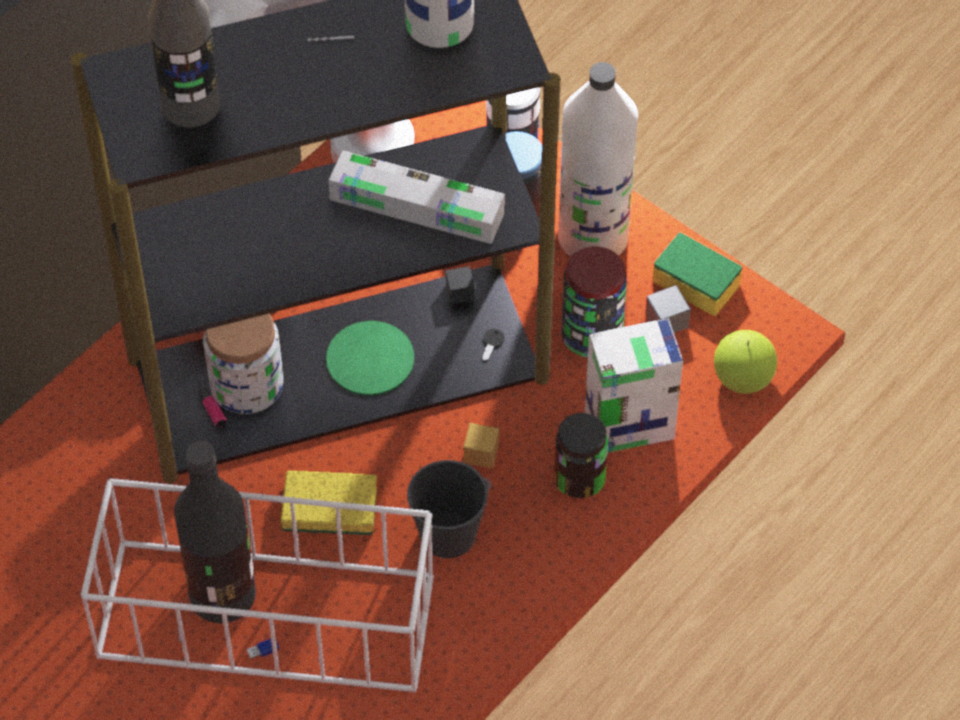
depth of the jar seen at (580, 455)	310 centimetres
the USB stick seen at (262, 649) depth value	306 centimetres
point (562, 80) or point (434, 396) in front	point (434, 396)
the bottle seen at (597, 164) observed depth	320 centimetres
the block seen at (668, 308) observed depth	328 centimetres
